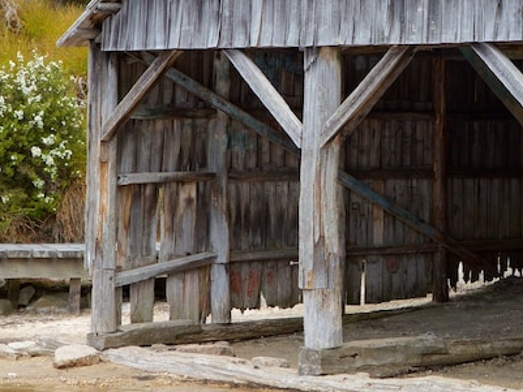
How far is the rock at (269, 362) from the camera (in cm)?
1351.2
